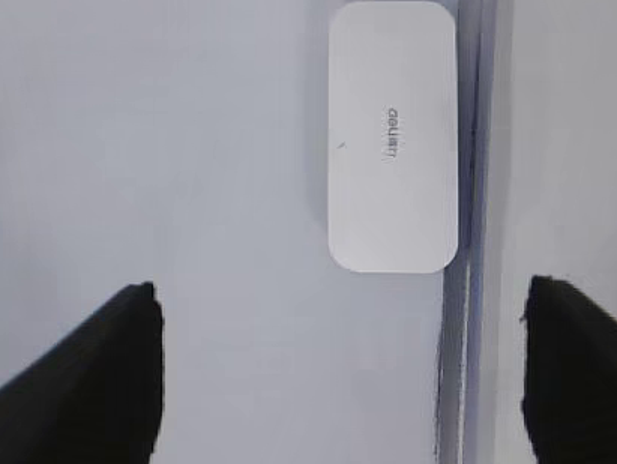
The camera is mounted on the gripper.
- camera to the eraser at <392, 134> distance pls
Roughly is fine.
- Around 13 in.
- does the spot at <65, 439> sit further than 2.3 in away from the lens
- Yep
- What's the front-to-back distance from the spot at <583, 319> to the spot at <331, 123>, relative to the camera? Roughly is fine.
- It's 10 in farther away.
- How much distance separates the camera from the spot at <448, 253>? Roughly is fine.
- 13 in, roughly.
- Give the 3D distance separating the spot at <448, 253> and the spot at <147, 135>. Roughly is fine.
- roughly 7 in
- What is the distance between the camera and the spot at <147, 135>? Roughly is fine.
- Roughly 15 in.
- I want to know how far the spot at <511, 60> is from the camera. Roughly is fine.
- Approximately 15 in.
- Please report the distance between the lens and the spot at <120, 140>. Roughly is fine.
- Its depth is about 15 in.
